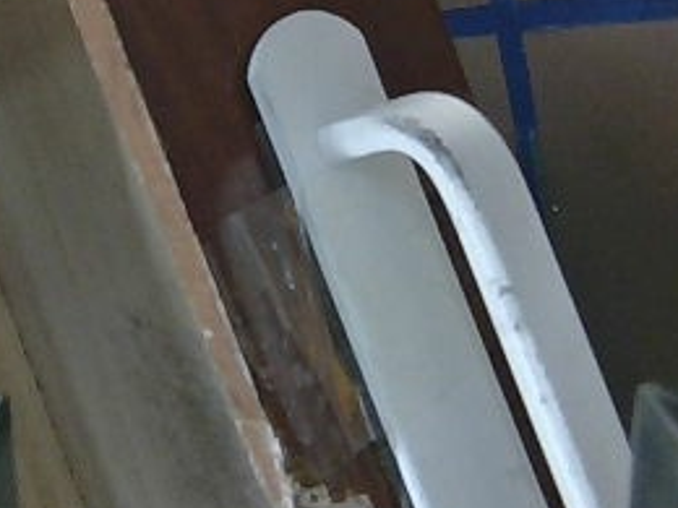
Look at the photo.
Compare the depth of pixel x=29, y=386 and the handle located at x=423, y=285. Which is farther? Pixel x=29, y=386 is farther.
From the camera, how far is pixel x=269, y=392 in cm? I'd say 22.2 centimetres.
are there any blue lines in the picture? yes, there are blue lines near the top right.
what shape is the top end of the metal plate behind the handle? rounded
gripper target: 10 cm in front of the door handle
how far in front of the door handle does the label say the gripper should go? the label says it should go 10 cm in front of the door handle.
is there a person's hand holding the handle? no, nobody's hand is there
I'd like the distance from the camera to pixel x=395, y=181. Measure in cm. Roughly 22.8 centimetres from the viewpoint.
